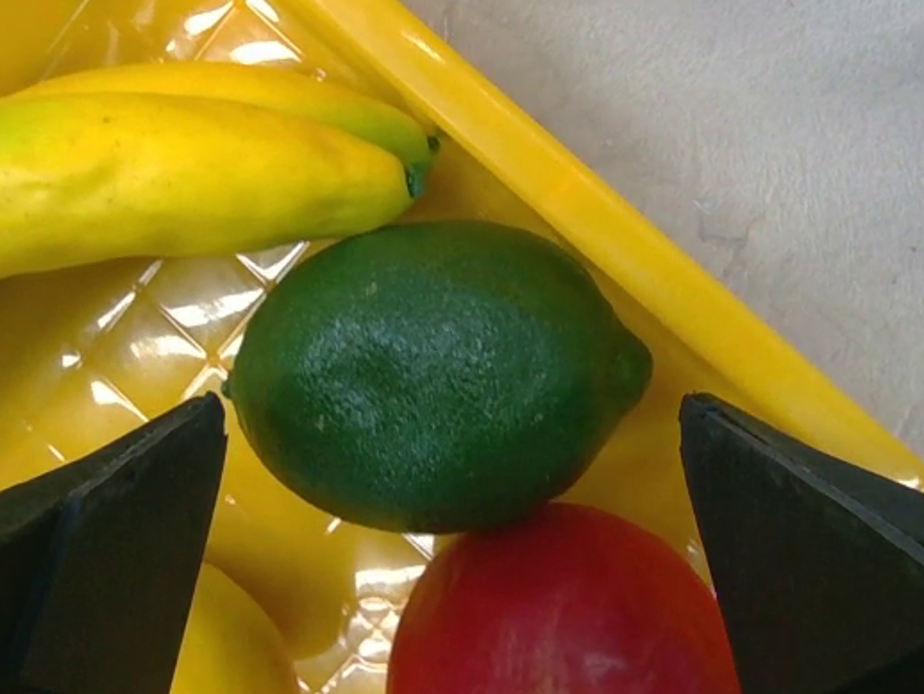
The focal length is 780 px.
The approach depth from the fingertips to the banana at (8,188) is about 3 cm.
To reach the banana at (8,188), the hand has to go left.
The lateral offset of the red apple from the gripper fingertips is 2 cm right.
